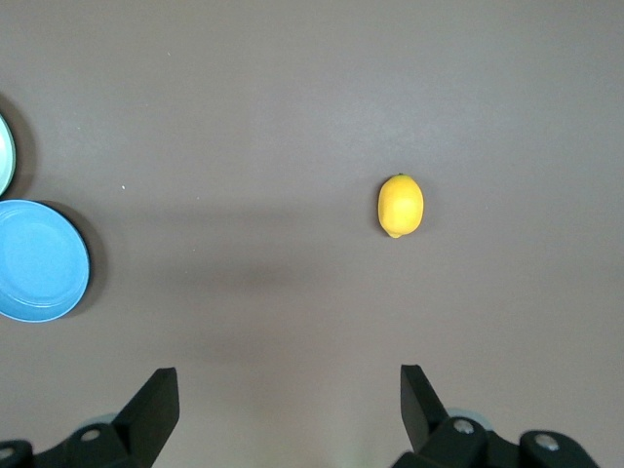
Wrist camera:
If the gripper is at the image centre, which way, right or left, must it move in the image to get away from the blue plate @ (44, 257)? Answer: right
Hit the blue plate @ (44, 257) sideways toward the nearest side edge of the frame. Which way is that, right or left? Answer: left
